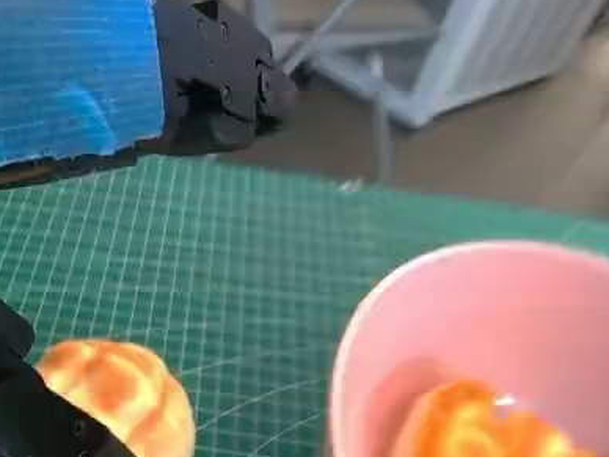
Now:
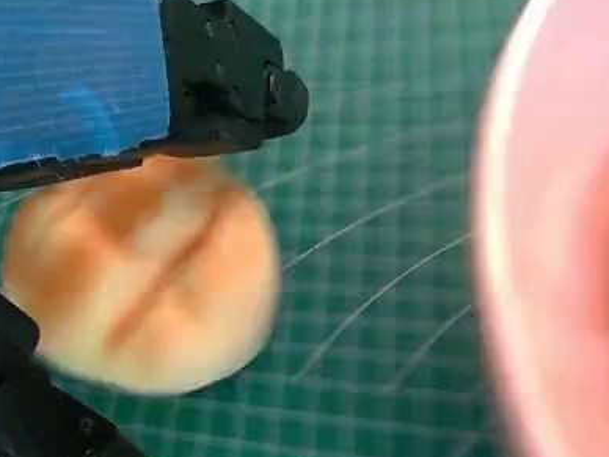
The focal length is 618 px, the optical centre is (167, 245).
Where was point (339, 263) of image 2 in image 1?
[223, 434]
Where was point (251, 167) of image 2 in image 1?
[166, 361]
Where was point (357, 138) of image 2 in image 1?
[233, 351]
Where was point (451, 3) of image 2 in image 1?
[291, 270]
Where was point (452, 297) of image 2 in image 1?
out of view
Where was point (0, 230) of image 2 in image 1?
out of view
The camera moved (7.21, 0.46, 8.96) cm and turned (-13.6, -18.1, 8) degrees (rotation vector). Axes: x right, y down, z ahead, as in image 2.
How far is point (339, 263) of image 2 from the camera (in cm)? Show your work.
Match in image 1: (223, 434)
Lens distortion: small
Without the rotation = (223, 434) rotated by (13.6, 18.1, -8) degrees = (444, 266)
Shift in x = 444 - 339 = 105 px
Pixels from centre = 444 - 167 = 277 px
Depth = (focal length · move right - pixels from centre · move ahead) / shift = (618 · 7.21 - 277 · 8.96) / 105 = (4455.78 - 2481.92) / 105 = 1973.86 / 105 = 18.8 cm
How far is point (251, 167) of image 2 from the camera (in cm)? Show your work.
Match in image 1: (166, 361)
Lens distortion: small
Without the rotation = (166, 361) rotated by (13.6, 18.1, -8) degrees = (373, 199)
Shift in x = 373 - 251 = 122 px
Pixels from centre = 373 - 167 = 206 px
Depth = (focal length · move right - pixels from centre · move ahead) / shift = (618 · 7.21 - 206 · 8.96) / 122 = (4455.78 - 1845.76) / 122 = 2610.02 / 122 = 21.4 cm
